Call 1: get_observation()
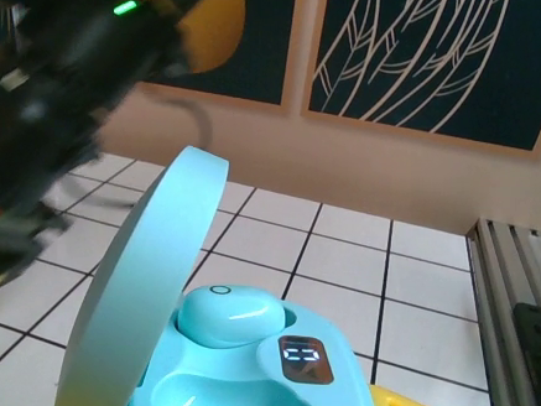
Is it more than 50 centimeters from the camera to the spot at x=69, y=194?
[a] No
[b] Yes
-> b
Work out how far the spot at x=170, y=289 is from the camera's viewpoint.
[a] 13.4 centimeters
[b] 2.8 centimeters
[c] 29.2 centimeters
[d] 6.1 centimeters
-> d
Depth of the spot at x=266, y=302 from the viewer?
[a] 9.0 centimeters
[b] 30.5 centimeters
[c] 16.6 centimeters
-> a
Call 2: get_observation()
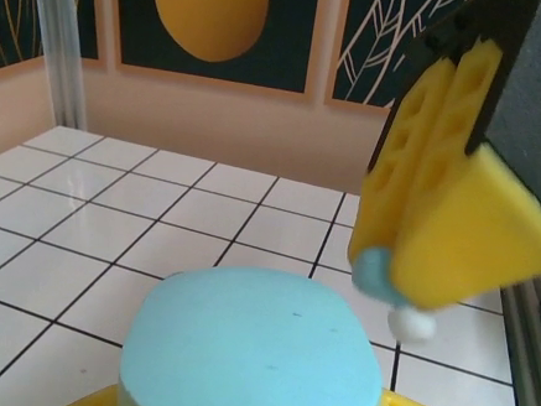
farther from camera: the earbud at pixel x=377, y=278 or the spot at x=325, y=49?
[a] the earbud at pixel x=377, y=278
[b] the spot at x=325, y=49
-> b
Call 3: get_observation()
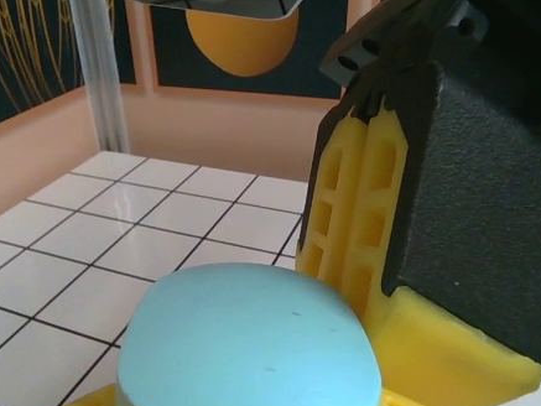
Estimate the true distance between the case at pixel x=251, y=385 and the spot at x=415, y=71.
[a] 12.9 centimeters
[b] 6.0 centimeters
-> b
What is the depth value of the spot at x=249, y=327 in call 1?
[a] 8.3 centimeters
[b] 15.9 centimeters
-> a
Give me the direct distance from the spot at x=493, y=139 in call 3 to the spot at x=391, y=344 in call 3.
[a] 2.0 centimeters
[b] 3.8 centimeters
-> b
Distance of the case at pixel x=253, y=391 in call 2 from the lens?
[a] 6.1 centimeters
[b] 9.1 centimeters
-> a
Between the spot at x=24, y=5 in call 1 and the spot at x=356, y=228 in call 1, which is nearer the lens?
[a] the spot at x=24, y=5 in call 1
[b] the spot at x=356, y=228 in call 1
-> a
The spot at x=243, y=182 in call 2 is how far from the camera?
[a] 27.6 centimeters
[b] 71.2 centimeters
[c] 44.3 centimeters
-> b
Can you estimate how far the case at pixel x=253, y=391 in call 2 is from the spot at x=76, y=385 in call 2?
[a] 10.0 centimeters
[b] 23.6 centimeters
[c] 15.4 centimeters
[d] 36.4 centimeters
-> d
